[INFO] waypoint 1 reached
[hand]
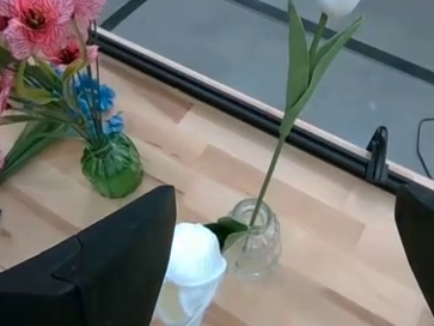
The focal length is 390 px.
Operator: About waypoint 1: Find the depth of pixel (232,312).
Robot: 418 mm or so.
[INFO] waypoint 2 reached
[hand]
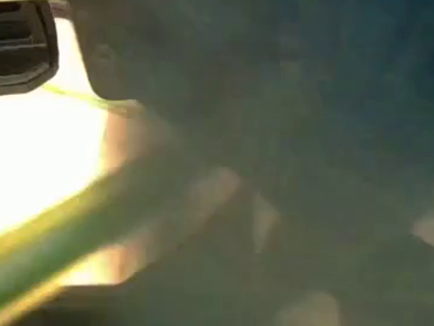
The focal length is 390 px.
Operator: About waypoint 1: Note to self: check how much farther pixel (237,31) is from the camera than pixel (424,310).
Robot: Depth difference is 1416 mm.
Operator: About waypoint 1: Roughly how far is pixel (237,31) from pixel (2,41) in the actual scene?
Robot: Estimated: 1753 mm.
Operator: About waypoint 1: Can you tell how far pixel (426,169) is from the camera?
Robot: About 1408 mm from the camera.
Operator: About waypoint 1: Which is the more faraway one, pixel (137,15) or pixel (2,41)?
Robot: My answer is pixel (137,15).
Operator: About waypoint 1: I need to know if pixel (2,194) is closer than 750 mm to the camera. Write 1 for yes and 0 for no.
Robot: 1
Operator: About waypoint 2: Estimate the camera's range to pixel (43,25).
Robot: Somewhere near 113 mm.
